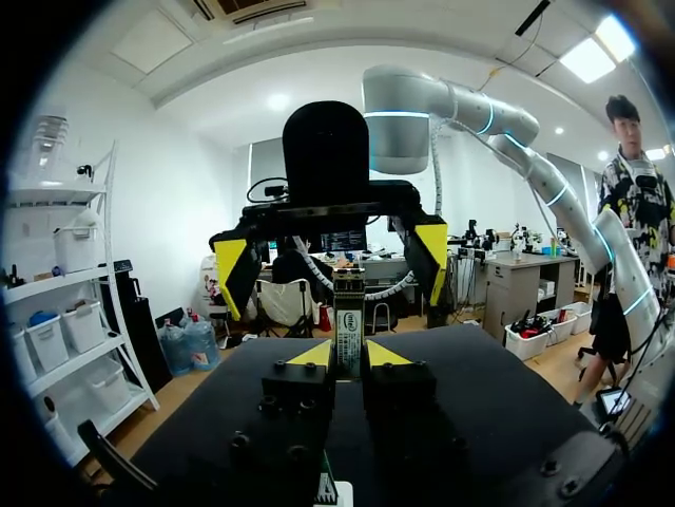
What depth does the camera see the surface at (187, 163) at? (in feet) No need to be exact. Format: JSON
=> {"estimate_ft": 7}
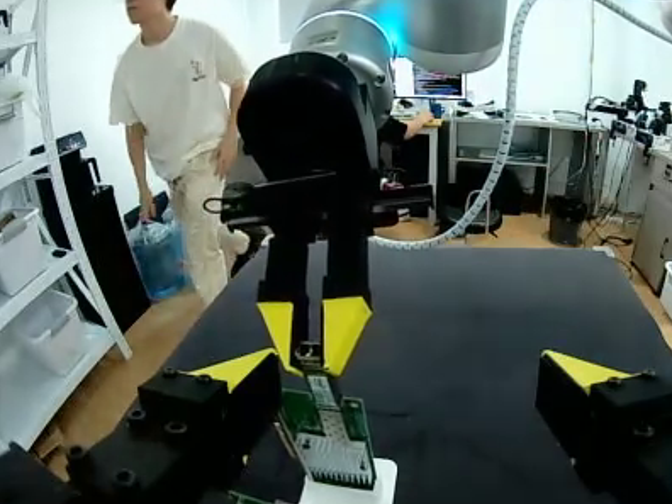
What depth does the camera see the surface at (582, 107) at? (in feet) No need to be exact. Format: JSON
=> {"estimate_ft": 7}
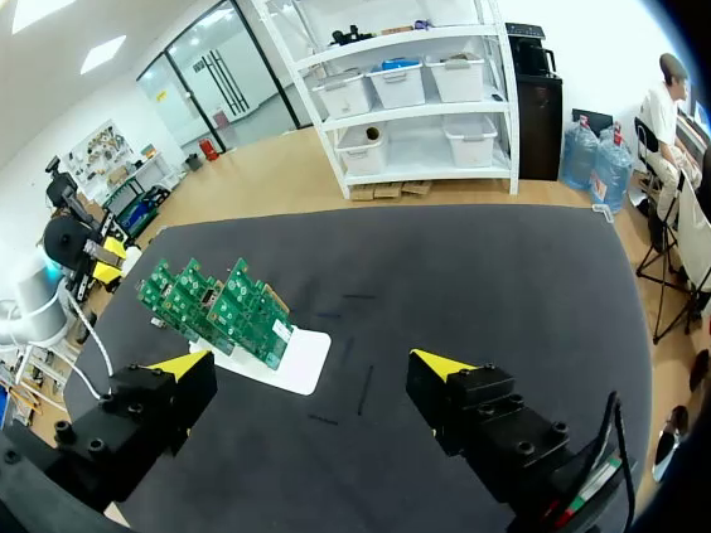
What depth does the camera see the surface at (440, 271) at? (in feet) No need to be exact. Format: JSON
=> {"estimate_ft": 1}
